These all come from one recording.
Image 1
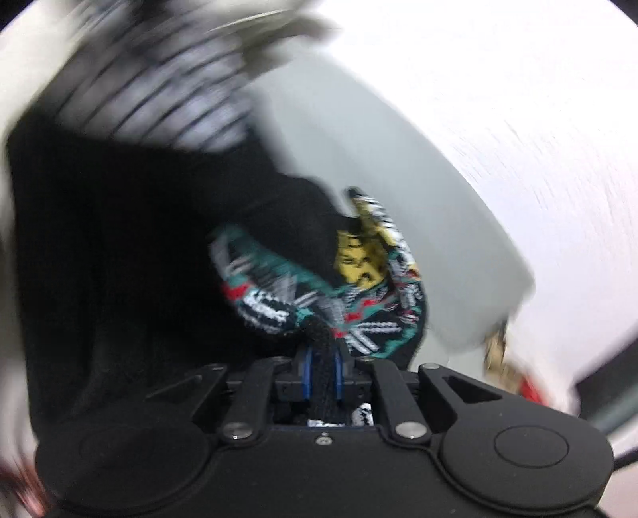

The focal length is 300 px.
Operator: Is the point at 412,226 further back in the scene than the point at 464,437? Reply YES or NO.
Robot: YES
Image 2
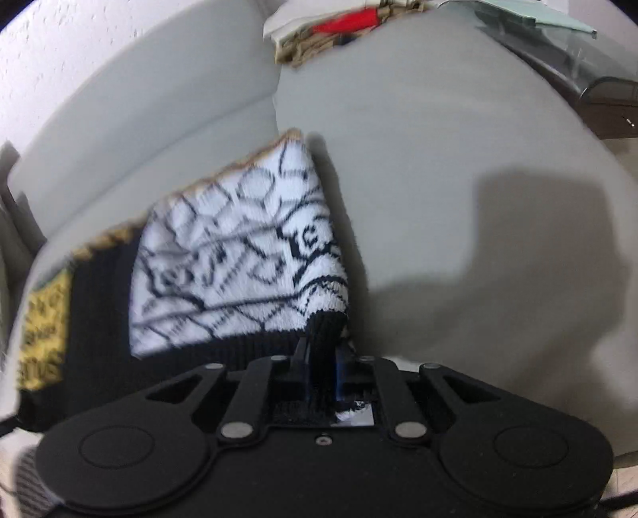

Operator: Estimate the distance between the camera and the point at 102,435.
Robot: 4.3 cm
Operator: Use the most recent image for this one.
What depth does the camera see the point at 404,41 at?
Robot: 27.9 cm
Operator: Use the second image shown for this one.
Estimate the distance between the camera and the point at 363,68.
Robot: 29.6 cm
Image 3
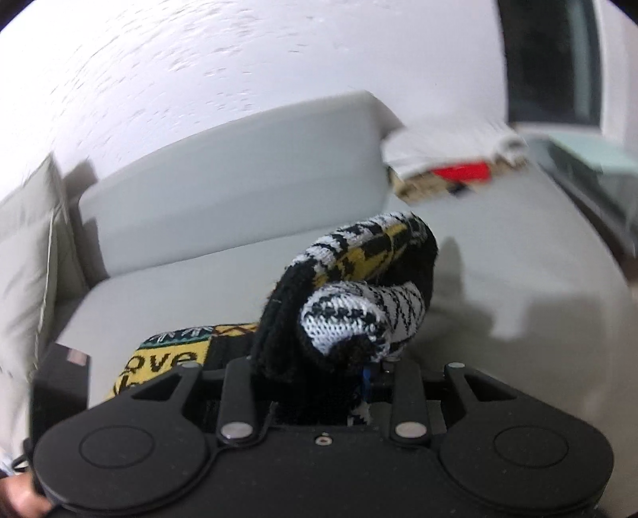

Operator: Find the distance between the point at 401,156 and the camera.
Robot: 50.7 cm
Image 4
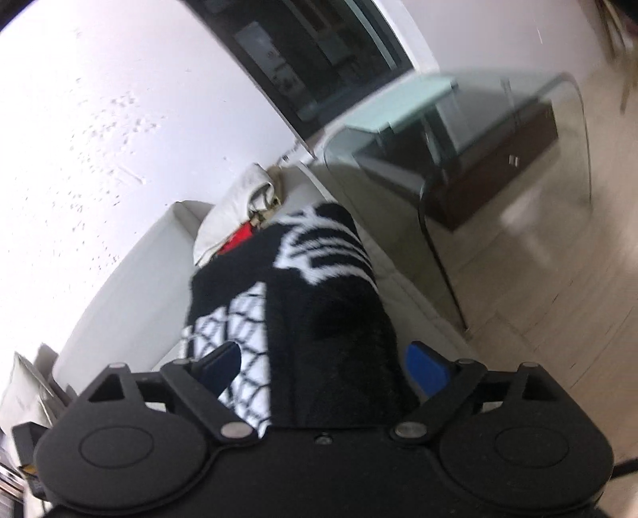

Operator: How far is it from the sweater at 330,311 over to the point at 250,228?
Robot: 36.5 cm
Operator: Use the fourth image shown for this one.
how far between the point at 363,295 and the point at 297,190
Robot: 37.5 cm
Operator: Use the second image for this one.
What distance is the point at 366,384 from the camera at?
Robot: 8.9 cm
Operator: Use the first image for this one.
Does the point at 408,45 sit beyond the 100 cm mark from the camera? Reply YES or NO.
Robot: NO
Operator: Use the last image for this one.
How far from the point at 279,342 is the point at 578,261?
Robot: 79.8 cm
